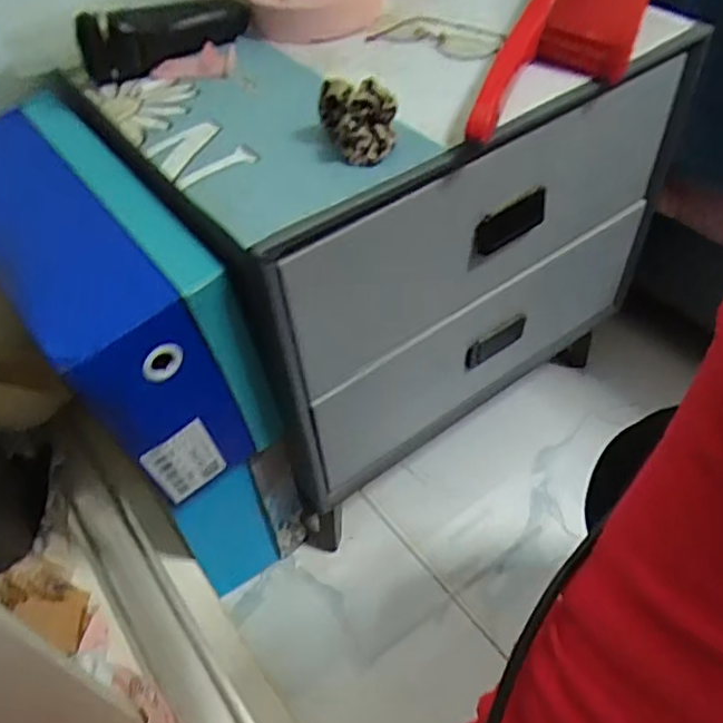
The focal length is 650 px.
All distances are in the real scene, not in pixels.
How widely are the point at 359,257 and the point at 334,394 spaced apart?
0.422 ft

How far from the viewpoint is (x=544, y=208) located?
58.0 centimetres

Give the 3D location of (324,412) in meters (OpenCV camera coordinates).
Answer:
(-0.032, 0.044, 0.560)

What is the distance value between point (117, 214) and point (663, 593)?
424 mm

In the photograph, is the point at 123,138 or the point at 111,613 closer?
the point at 123,138

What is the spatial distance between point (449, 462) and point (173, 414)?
46.5 cm

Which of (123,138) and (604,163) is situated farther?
(604,163)

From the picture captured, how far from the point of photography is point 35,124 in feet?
1.875

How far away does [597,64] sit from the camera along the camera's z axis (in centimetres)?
51.8

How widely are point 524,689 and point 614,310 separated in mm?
645

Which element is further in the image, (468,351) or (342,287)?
(468,351)

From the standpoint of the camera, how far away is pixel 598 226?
26.12 inches

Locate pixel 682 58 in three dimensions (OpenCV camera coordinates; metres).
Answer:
(0.283, -0.267, 0.576)

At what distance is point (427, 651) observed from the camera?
733 mm

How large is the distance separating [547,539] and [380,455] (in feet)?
0.740

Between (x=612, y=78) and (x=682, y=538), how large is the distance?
422 mm

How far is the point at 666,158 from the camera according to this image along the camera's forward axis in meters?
0.668

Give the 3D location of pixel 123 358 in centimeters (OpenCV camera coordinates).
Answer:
(-15.2, -0.2, 41.6)

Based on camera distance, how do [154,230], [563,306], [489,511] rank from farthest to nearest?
[489,511] → [563,306] → [154,230]

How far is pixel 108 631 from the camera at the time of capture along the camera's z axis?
2.003ft

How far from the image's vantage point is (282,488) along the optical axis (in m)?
0.694

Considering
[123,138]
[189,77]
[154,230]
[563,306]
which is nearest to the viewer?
[154,230]

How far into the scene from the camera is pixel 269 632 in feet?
2.381
